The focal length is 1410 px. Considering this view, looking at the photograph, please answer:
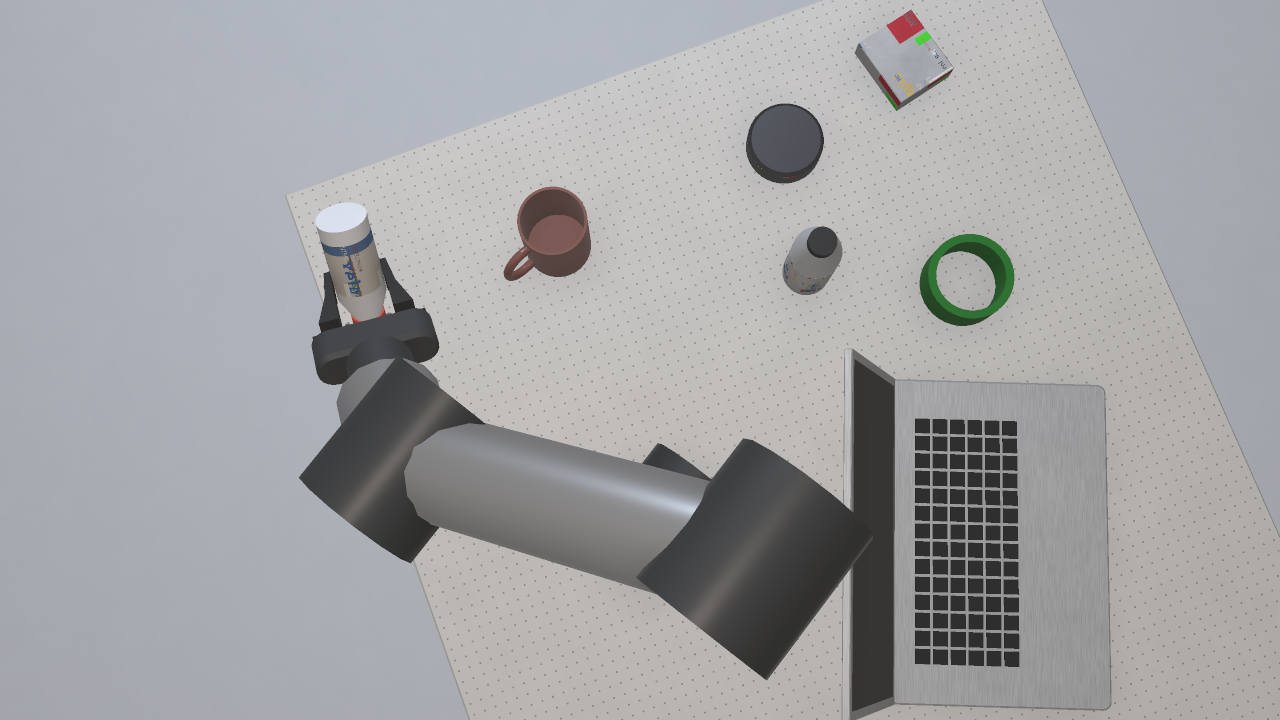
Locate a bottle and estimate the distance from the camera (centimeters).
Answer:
(352, 260), 118.8 centimeters

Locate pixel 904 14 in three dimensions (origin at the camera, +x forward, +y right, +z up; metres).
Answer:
(1.591, 0.298, 0.390)

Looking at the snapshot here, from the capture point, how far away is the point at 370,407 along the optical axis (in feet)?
3.304

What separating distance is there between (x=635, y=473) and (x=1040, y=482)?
0.750 metres

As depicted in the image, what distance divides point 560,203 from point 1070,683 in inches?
29.52

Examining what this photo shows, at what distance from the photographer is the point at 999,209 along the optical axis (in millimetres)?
1589

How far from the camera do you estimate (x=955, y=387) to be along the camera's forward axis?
1.547 m

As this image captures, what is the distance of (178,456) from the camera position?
2.421 m

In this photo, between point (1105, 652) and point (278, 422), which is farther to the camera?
point (278, 422)

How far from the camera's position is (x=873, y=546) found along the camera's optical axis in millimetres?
1416

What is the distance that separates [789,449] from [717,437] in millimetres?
80

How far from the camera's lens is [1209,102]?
2513mm

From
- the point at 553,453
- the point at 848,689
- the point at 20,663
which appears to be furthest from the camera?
the point at 20,663

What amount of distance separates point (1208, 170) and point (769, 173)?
1.275 meters

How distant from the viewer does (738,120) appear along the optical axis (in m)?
1.605

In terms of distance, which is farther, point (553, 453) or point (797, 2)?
point (797, 2)

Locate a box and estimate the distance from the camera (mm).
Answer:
(903,60), 1583 mm

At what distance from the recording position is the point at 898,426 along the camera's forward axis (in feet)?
5.054

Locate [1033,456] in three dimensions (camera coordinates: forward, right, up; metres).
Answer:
(1.535, 0.428, -0.105)
